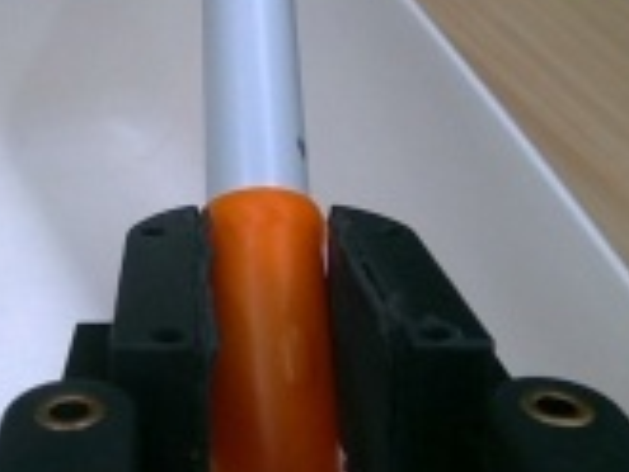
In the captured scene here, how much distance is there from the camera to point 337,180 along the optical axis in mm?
250

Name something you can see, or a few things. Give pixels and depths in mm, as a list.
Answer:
- orange marker (253, 47): 120 mm

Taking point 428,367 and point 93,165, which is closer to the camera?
point 428,367

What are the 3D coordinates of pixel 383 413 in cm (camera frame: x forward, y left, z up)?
(7.9, -0.6, -1.7)

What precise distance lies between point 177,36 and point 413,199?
5.53 inches

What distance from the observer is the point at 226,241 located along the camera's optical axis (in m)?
0.101

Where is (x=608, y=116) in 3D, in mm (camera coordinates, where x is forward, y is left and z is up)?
(444, -147, 61)

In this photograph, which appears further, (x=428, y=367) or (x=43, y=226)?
(x=43, y=226)

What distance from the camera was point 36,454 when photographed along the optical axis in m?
0.061

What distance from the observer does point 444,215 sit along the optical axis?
0.675 ft

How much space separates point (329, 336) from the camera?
9.9cm

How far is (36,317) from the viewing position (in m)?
0.284

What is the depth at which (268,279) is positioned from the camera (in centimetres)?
9.8

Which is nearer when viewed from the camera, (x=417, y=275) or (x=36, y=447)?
(x=36, y=447)

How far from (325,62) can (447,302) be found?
6.57 inches

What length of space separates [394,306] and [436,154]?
0.415 feet

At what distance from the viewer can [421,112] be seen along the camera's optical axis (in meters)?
0.205
